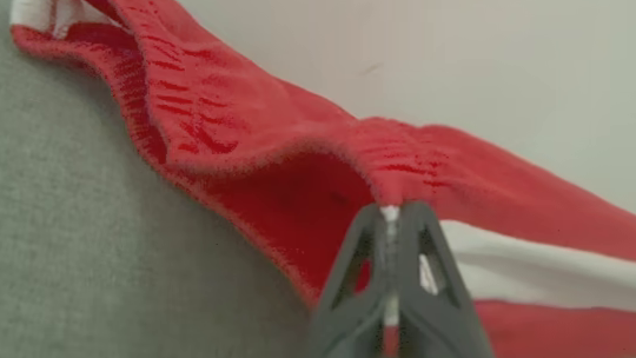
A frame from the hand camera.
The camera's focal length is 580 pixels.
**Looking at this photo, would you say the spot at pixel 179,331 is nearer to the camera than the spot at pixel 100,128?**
Yes

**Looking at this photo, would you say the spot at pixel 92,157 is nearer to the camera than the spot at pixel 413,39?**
Yes

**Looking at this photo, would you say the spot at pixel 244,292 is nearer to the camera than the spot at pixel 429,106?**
Yes

